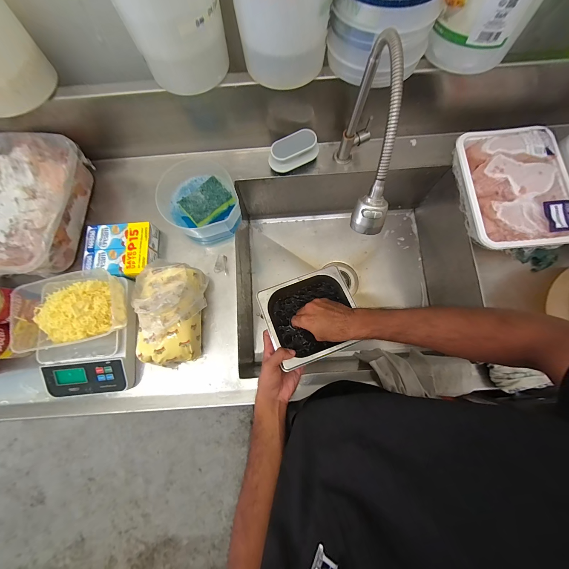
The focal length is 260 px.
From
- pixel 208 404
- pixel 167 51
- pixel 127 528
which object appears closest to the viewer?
pixel 167 51

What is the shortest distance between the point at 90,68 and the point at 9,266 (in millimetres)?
407

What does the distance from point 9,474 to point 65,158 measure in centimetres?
153.0

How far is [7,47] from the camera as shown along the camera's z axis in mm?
390

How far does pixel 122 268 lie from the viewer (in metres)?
0.507

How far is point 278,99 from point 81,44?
14.67 inches

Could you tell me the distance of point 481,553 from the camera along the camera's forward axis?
0.174 meters

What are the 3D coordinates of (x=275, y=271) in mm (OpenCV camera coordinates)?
(-26, -37, 749)

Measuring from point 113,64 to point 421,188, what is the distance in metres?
0.755

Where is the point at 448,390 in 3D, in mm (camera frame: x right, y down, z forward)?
(310, 201, 482)

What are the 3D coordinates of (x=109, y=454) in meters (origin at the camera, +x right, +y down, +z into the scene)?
(-0.826, 0.802, 1.204)

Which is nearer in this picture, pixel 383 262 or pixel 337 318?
pixel 337 318

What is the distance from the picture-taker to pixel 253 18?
364 millimetres

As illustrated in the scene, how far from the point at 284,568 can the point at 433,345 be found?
12.42 inches

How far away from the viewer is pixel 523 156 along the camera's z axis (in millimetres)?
506

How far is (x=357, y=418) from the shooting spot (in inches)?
13.11

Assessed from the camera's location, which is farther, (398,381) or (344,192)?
(344,192)

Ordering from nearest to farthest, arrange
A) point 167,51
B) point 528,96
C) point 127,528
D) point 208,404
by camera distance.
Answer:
1. point 167,51
2. point 208,404
3. point 528,96
4. point 127,528

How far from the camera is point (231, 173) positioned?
584mm

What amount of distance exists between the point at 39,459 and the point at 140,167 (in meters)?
1.490

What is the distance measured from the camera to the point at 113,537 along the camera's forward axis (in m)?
1.134

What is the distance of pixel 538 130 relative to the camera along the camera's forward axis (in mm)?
520

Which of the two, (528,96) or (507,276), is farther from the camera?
(528,96)
